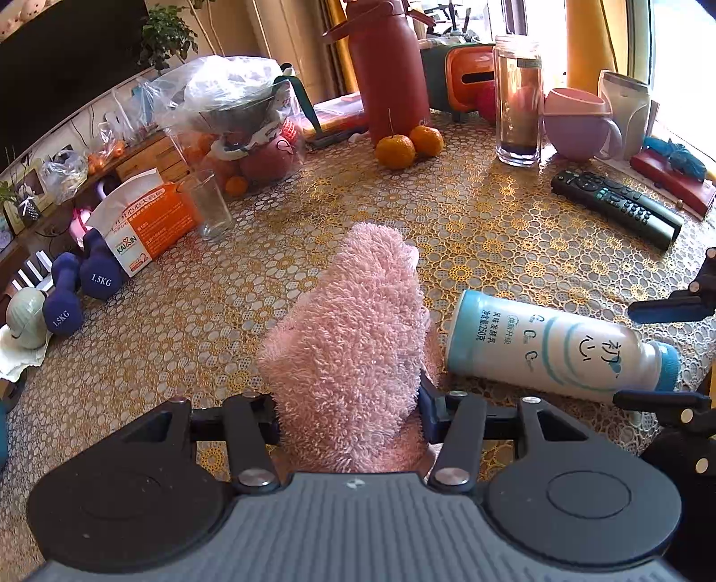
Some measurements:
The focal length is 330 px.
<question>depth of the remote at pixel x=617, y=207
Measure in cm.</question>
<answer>about 26.9cm</answer>
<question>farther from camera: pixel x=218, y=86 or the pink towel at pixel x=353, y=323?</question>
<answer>pixel x=218, y=86</answer>
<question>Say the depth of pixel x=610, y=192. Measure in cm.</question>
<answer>about 28.8cm</answer>
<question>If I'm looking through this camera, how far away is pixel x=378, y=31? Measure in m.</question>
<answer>about 0.336m</answer>
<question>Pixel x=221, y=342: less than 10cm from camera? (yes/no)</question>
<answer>no</answer>
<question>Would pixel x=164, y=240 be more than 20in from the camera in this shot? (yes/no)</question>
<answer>no</answer>
